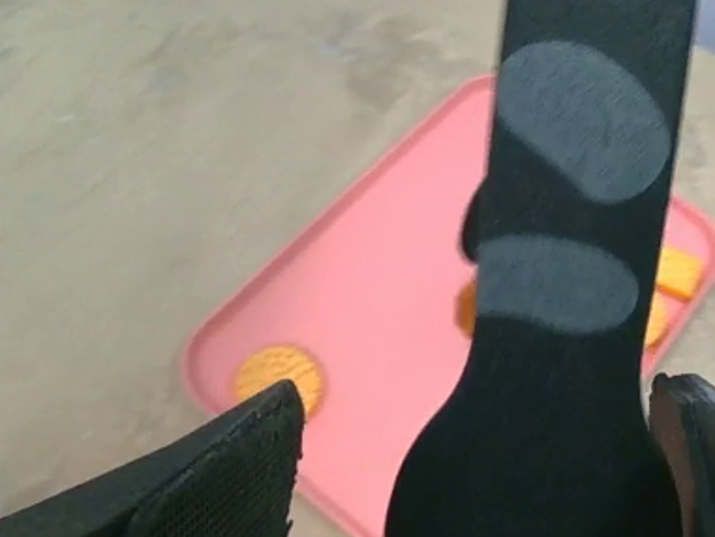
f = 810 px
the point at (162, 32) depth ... 59.1 centimetres.
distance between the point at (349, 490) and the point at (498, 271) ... 36.9 centimetres.
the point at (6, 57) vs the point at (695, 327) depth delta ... 7.8 centimetres.
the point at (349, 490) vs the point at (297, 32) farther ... The point at (297, 32).
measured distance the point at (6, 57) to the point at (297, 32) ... 18.5 centimetres.
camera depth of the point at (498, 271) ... 10.4 centimetres.
